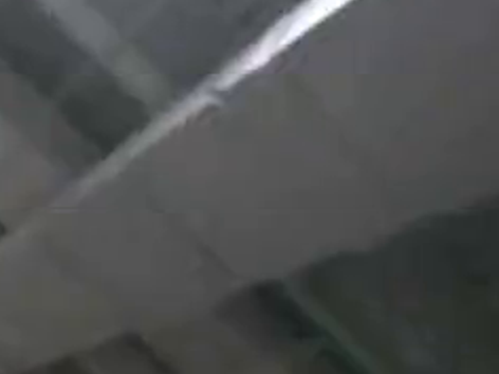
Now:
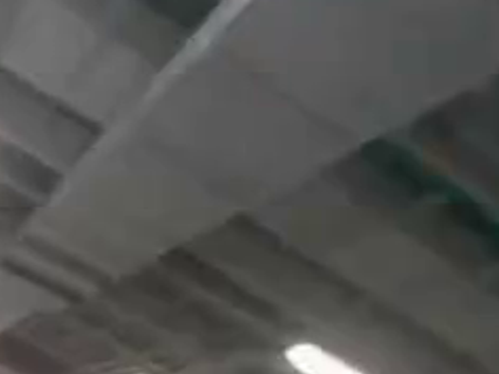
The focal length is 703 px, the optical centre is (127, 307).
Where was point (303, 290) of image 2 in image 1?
out of view
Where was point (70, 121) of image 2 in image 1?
out of view
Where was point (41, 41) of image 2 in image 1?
out of view
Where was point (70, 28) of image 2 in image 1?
out of view
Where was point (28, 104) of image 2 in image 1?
out of view
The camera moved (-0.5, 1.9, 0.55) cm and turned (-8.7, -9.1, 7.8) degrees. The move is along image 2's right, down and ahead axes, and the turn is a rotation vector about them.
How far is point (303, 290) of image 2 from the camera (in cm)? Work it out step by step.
Same point in image 1: out of view, so can't triangulate
Depth ≈ 632.9 cm
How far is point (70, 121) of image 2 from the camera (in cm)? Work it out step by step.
Same point in image 1: out of view, so can't triangulate
Depth ≈ 618.0 cm
